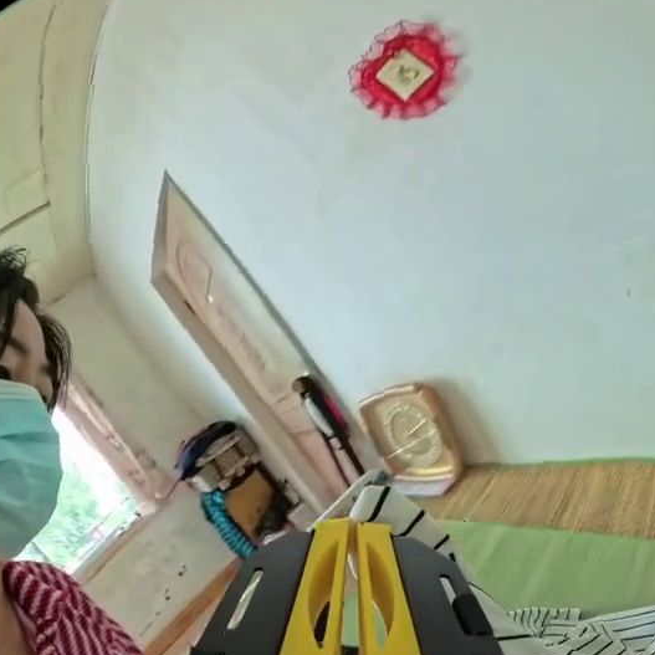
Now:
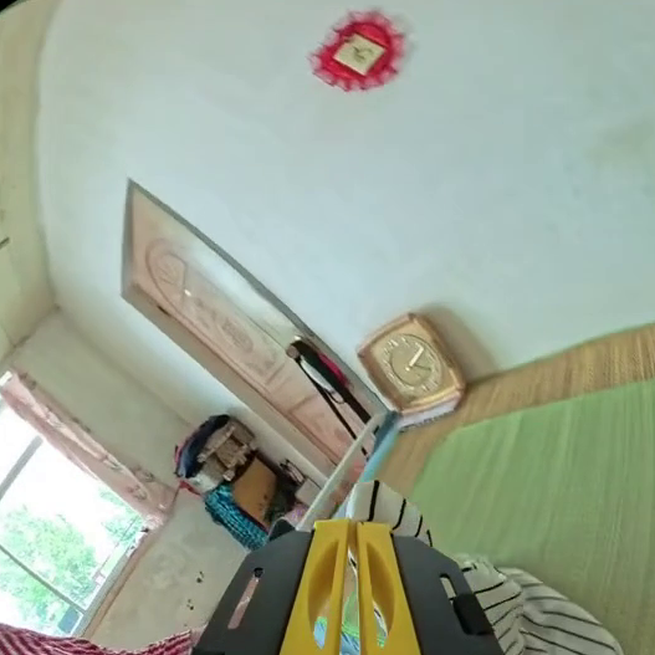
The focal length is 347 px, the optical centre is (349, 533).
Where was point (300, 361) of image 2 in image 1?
[304, 397]
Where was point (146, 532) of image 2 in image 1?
[137, 517]
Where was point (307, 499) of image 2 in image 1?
[299, 521]
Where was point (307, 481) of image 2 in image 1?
[302, 505]
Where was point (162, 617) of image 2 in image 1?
[137, 601]
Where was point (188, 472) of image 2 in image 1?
[185, 472]
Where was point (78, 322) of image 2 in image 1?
[111, 294]
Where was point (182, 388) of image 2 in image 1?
[196, 385]
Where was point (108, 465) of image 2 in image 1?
[113, 444]
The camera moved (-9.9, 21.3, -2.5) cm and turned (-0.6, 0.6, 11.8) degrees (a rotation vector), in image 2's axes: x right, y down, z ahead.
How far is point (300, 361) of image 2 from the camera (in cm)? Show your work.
In image 1: (304, 397)
Lens distortion: too large to triangulate
Estimated depth ≈ 134.9 cm
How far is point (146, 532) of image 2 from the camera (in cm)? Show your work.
In image 1: (137, 517)
Lens distortion: too large to triangulate
Estimated depth ≈ 257.9 cm
